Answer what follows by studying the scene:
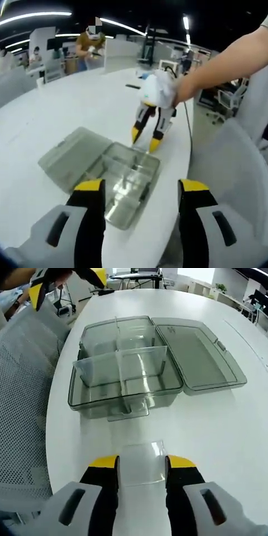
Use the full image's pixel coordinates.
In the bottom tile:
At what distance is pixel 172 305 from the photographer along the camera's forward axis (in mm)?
312

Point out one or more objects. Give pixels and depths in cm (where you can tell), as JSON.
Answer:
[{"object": "clear fixture box", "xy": [123, 377]}, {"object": "divider", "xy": [143, 461], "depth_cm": 12.2}, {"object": "mesh-backed chair", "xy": [3, 408]}]

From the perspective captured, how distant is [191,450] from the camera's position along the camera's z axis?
12.2cm

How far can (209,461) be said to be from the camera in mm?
112

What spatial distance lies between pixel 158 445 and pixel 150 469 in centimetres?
3.0

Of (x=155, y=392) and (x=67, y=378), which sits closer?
(x=155, y=392)

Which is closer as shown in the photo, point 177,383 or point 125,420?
point 177,383

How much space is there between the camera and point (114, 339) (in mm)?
209

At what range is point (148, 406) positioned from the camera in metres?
0.14

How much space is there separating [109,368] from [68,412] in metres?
0.09

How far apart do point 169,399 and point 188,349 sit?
0.12 meters

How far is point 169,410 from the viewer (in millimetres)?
146

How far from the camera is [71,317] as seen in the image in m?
1.18

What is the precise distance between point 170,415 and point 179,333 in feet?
0.51

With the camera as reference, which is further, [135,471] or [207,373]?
[207,373]

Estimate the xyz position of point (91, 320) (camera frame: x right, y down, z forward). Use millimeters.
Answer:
(-129, -247, 276)

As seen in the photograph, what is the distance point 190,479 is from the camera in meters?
0.06

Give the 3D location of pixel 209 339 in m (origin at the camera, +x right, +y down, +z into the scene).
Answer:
(0.146, -0.122, 0.170)
